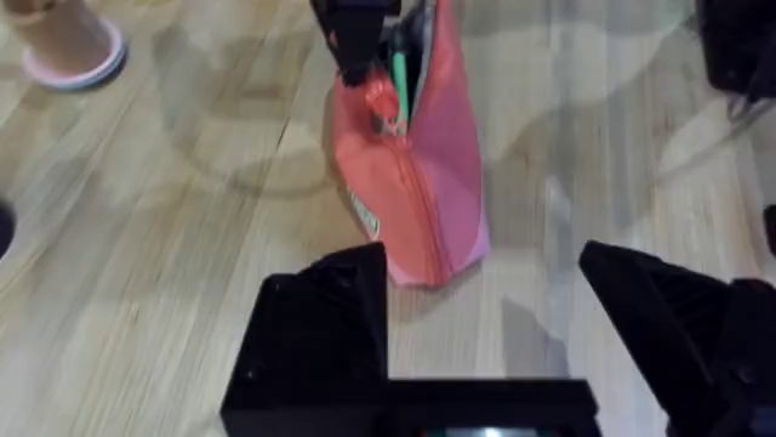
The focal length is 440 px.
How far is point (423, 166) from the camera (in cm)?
27.2
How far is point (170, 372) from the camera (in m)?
0.295
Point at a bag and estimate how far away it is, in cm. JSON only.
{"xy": [414, 171], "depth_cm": 27.1}
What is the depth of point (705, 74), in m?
0.430
